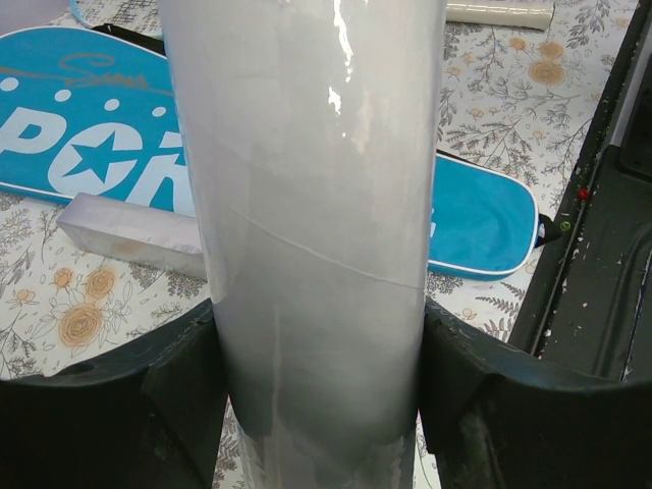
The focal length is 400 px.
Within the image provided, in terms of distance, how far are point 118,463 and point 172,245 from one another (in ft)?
0.939

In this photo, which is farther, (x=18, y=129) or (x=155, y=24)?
(x=155, y=24)

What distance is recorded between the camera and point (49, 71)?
0.486 m

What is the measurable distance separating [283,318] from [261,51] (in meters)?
0.053

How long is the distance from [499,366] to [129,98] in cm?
50.8

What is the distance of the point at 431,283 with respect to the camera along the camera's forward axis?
355mm

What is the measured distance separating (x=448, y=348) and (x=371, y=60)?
6.9cm

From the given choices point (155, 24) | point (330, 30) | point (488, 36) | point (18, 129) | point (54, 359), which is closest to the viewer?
point (330, 30)

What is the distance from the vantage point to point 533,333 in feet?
1.090

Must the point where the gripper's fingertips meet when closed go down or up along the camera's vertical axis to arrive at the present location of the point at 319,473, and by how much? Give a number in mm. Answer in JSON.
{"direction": "down", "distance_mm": 40}

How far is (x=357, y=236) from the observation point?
8.1 centimetres

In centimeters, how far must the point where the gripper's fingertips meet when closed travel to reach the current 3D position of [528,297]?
26.6

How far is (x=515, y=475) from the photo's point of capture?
6.8 centimetres

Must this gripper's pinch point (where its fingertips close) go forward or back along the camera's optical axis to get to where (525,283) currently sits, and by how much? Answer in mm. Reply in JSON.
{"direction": "forward", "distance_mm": 201}

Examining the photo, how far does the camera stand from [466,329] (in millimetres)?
103

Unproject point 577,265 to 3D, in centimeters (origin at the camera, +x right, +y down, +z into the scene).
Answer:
(22.4, 1.5, 35.4)

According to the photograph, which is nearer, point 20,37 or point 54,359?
point 54,359

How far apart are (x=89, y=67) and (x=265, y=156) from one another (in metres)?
0.541

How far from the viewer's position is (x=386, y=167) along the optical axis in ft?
0.257

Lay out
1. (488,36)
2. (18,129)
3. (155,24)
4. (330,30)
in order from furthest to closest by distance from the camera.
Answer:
(155,24) → (488,36) → (18,129) → (330,30)

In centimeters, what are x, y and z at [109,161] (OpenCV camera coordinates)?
(-23.3, -9.3, 42.2)

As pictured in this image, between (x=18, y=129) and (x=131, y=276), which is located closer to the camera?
(x=131, y=276)

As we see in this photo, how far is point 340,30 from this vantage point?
6.7 cm

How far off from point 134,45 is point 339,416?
552mm

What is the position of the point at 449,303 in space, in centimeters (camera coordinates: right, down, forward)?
(10.7, 4.8, 34.6)

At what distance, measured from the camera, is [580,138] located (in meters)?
0.416

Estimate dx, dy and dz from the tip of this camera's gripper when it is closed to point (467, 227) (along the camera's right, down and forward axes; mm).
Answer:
(126, -38, 203)
